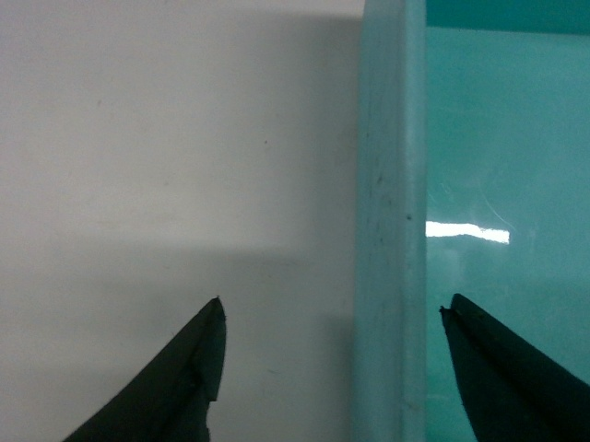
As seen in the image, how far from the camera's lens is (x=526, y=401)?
7.2 centimetres

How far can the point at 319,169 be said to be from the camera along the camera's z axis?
0.16 m

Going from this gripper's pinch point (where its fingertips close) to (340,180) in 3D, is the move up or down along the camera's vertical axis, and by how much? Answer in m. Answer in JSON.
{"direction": "up", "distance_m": 0.044}

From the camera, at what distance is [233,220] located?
155 millimetres

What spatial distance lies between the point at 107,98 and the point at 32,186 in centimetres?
4.7

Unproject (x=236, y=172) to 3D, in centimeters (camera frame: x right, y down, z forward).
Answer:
(-2.8, -2.4, 15.7)

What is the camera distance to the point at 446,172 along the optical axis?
6.05 inches

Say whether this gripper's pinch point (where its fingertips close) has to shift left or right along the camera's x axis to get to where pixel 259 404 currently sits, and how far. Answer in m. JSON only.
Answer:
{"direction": "left", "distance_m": 0.026}

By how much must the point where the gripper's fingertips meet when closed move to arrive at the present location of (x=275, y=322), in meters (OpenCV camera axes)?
(-0.020, 0.015, 0.051)

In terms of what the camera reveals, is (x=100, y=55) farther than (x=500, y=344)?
Yes

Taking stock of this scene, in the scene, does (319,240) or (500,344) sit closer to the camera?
(500,344)

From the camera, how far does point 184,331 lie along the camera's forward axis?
0.279ft

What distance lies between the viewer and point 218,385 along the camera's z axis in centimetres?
9.7

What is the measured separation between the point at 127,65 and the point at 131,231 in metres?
0.07

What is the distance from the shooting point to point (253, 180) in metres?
0.16

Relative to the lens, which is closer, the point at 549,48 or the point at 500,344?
the point at 500,344

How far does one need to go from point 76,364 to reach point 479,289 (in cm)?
16.2

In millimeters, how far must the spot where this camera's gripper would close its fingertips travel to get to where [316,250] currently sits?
57

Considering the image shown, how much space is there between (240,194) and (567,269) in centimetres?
14.0

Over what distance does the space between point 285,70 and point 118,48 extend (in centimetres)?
7.2

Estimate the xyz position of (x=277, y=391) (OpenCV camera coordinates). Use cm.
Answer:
(-1.1, 6.5, 14.9)

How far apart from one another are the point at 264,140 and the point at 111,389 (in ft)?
0.37

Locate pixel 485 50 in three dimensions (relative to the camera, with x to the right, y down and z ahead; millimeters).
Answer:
(79, -78, 161)

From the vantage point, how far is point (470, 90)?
161 millimetres

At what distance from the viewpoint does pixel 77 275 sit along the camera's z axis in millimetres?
150
